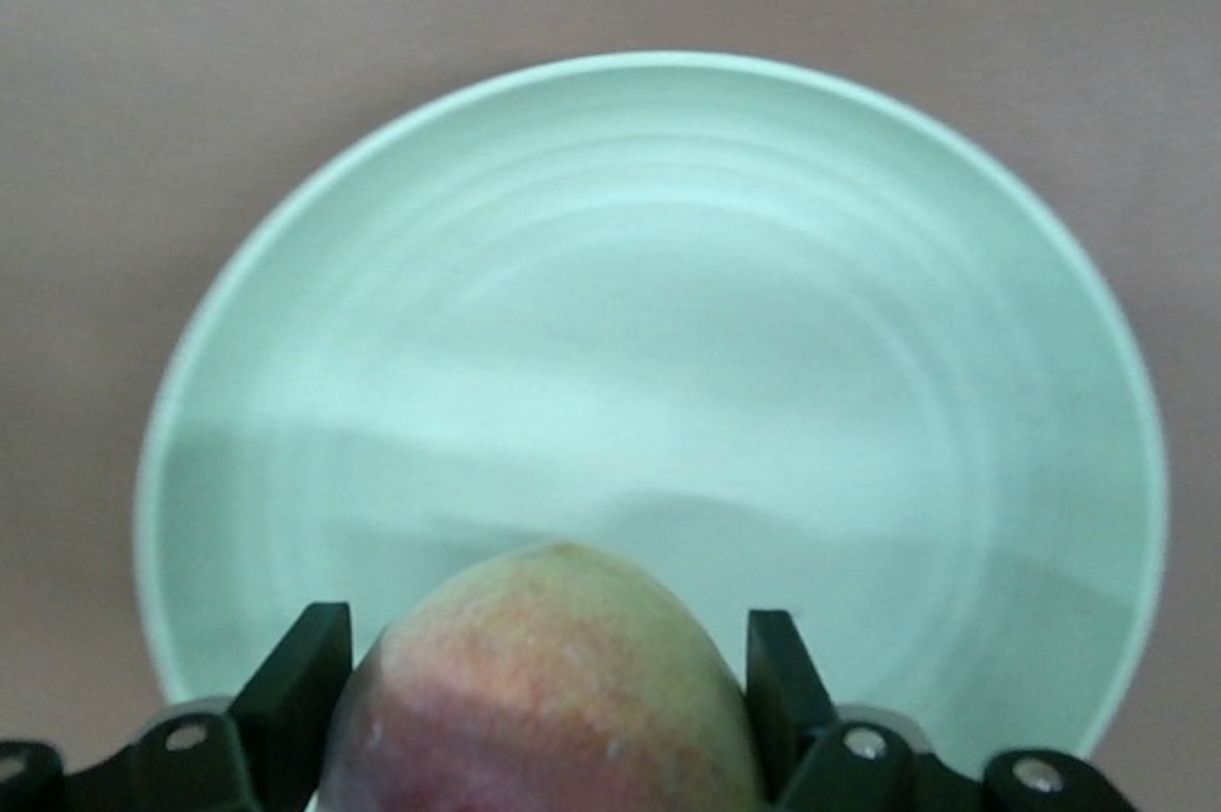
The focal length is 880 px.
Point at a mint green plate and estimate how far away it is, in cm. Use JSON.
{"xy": [711, 318], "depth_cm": 20.9}
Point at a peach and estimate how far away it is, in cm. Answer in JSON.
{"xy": [550, 715], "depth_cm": 11.9}
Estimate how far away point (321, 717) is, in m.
0.137
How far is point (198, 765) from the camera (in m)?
0.106
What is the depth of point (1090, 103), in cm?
20.6
